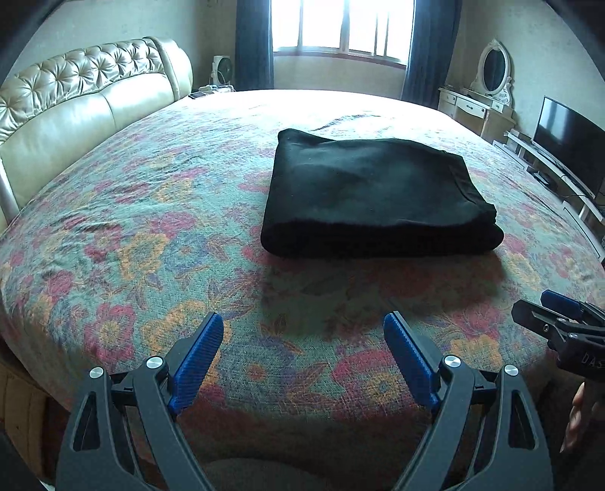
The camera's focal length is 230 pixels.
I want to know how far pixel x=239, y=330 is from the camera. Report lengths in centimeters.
Estimated at 15.7 cm.

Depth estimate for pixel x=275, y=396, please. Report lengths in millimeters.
Somewhere near 126 mm.

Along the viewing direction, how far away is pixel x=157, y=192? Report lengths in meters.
I'd estimate 0.307 m.

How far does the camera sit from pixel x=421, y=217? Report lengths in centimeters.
20.5 cm, roughly.

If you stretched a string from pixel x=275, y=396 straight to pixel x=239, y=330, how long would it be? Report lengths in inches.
Somewhere around 2.2 in.

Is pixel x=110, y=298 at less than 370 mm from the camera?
yes

